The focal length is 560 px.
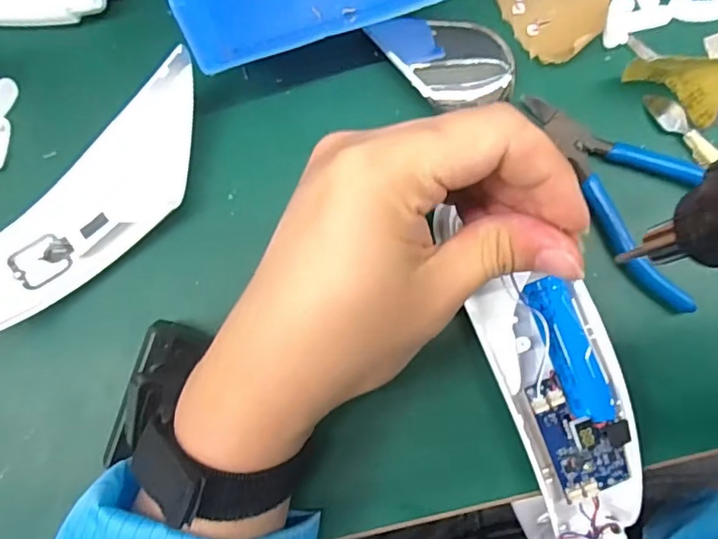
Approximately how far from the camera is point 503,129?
0.547 feet

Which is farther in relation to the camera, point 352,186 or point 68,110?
point 68,110

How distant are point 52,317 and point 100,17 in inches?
6.11

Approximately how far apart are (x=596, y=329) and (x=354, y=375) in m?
0.124

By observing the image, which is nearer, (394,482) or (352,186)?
(352,186)

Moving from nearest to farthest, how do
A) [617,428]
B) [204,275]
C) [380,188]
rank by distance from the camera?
[380,188]
[617,428]
[204,275]

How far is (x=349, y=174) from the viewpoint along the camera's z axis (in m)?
0.165

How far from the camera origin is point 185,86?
0.872 ft

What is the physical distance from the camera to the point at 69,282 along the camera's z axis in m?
0.268

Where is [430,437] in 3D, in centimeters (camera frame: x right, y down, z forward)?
(3.5, 8.2, 26.3)

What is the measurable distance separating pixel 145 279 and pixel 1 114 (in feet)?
0.388

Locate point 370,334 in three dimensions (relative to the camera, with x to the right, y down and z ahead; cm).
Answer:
(0.4, 2.1, 17.6)

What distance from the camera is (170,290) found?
0.898 feet

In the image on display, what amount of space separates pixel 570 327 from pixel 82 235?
23.9 centimetres

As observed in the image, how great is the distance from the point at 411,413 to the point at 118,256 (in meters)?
0.159

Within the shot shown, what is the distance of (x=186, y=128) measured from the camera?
27.1 centimetres

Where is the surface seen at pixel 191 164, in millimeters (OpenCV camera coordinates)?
(-81, -50, 274)

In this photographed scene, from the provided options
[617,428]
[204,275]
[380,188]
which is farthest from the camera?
[204,275]

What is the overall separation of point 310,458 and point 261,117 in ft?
0.562

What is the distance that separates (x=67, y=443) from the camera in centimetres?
27.4

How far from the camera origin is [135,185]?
271mm

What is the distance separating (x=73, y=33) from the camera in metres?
0.294
